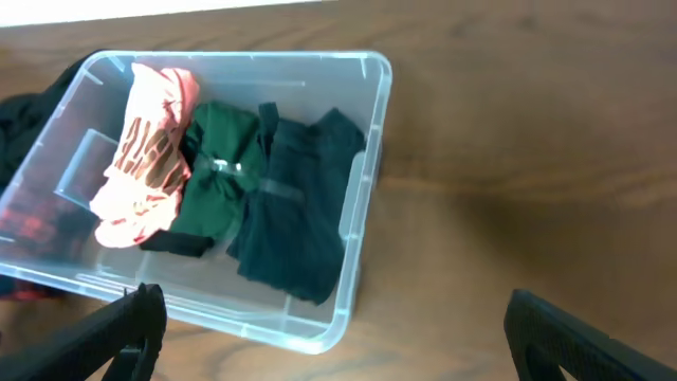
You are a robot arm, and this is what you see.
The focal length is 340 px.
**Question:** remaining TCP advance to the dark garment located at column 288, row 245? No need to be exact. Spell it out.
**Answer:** Two hundred fifteen millimetres.

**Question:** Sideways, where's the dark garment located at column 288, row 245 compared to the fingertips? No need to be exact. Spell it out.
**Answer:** Left: forty-eight millimetres.

